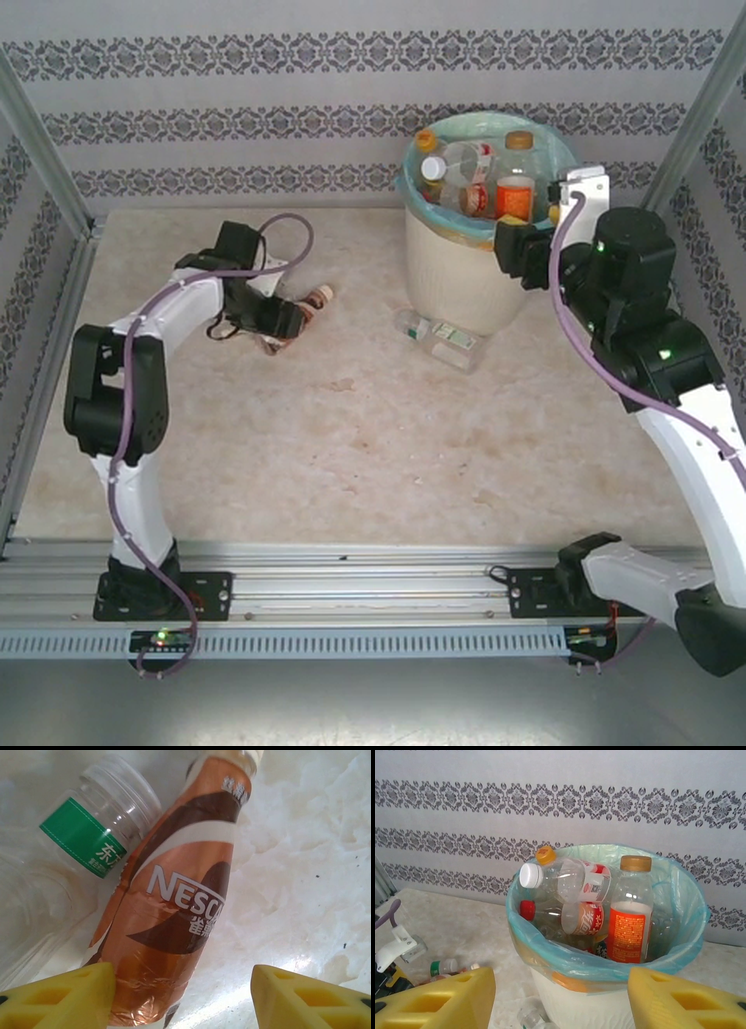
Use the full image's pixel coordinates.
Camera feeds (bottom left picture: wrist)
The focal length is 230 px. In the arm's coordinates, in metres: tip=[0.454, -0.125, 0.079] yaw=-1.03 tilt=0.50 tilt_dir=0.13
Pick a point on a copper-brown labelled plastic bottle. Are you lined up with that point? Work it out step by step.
Copper-brown labelled plastic bottle: at (174, 919)
Going straight down, the gripper lands at: (183, 974)
Offset right in the image: about -0.004 m
Offset up in the image: about 0.023 m
Image right, in the arm's axes = (cos(yaw), sin(yaw)) = (cos(-1.03), sin(-1.03)) = (0.515, -0.857)
Image up, in the arm's axes = (-sin(yaw), cos(yaw)) = (0.857, 0.515)
Move = offset right * image right + offset up * image up = -0.004 * (0.515, -0.857) + 0.023 * (0.857, 0.515) = (0.018, 0.015) m
New position = tip + move = (0.454, -0.125) + (0.018, 0.015) = (0.472, -0.110) m
Distance to move = sqrt(0.018^2 + 0.015^2) = 0.023 m
Lined up (within 0.02 m)? 0.023 >= 0.02, so no
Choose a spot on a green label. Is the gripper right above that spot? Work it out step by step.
Green label: at (87, 837)
Going straight down, the gripper lands at: (183, 974)
Offset right in the image: about -0.040 m
Offset up in the image: about 0.056 m
Image right, in the arm's axes = (cos(yaw), sin(yaw)) = (cos(-1.03), sin(-1.03)) = (0.515, -0.857)
Image up, in the arm's axes = (-sin(yaw), cos(yaw)) = (0.857, 0.515)
Move = offset right * image right + offset up * image up = -0.040 * (0.515, -0.857) + 0.056 * (0.857, 0.515) = (0.027, 0.063) m
New position = tip + move = (0.454, -0.125) + (0.027, 0.063) = (0.481, -0.062) m
Distance to move = sqrt(0.027^2 + 0.063^2) = 0.069 m
Lined up (within 0.02 m)? 0.069 >= 0.02, so no
